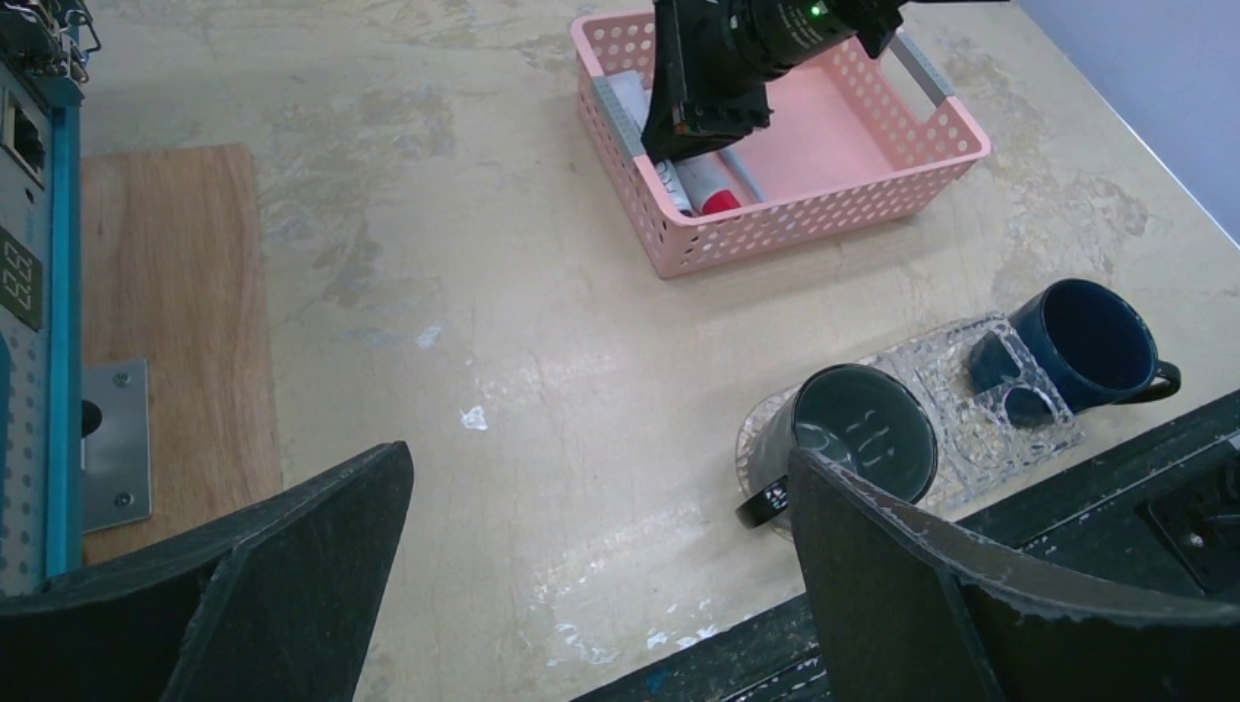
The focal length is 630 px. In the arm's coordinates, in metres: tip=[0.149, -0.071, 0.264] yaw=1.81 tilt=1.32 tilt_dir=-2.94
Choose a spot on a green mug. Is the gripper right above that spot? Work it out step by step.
Green mug: pixel (864, 430)
Going straight down, the gripper lands at: (546, 595)
Offset right in the picture ≈ 0.198 m
Offset up in the picture ≈ 0.099 m
Picture right, in the arm's axes = (cos(yaw), sin(yaw)) = (cos(1.81), sin(1.81)) = (-0.237, 0.972)
Picture up, in the arm's axes = (-sin(yaw), cos(yaw)) = (-0.972, -0.237)
Move = offset right × picture right + offset up × picture up = 0.198 × (-0.237, 0.972) + 0.099 × (-0.972, -0.237) = (-0.143, 0.169) m
Goal = tip + move = (0.149, -0.071) + (-0.143, 0.169) = (0.006, 0.098) m
Length of the move = √((-0.143)² + 0.169²) = 0.221 m
Lined up (within 0.02 m)? 0.221 ≥ 0.02, so no
